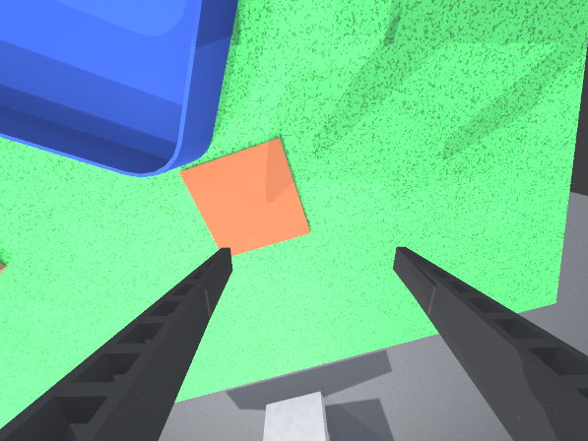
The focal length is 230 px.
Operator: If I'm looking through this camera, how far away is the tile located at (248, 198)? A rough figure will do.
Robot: 18 centimeters
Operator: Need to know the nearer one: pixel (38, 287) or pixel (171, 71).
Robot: pixel (171, 71)
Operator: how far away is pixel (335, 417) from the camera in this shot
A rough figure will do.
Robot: 168 centimeters
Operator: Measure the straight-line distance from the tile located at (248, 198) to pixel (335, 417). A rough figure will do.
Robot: 215 centimeters
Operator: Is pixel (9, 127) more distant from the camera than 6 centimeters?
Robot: yes
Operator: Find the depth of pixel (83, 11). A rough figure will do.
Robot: 13 centimeters
